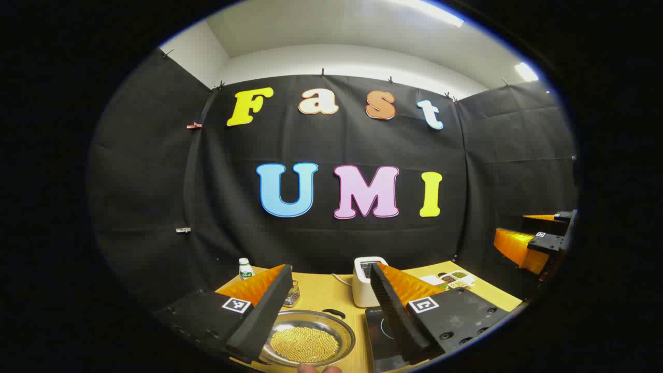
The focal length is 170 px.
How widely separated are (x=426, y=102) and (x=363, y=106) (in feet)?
1.612

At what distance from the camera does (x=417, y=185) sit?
0.897m

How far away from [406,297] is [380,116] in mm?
1034

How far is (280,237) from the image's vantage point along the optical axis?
2.819 feet

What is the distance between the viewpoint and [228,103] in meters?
0.819

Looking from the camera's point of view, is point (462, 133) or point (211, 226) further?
point (462, 133)

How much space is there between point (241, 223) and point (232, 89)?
1.051 metres

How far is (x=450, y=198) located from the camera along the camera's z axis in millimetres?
905

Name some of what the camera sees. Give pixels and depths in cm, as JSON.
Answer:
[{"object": "table", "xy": [323, 292], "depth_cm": 59.1}]

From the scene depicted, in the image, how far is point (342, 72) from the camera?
2.885ft

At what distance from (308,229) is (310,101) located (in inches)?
32.93

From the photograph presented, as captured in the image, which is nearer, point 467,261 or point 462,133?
point 467,261

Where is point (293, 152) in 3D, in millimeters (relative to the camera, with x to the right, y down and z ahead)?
(-220, -229, 863)

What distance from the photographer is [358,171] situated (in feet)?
2.901

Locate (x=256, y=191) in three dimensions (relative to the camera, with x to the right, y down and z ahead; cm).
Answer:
(-42.6, 0.7, 84.4)

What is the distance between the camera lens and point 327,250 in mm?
882

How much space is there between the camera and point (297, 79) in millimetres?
844
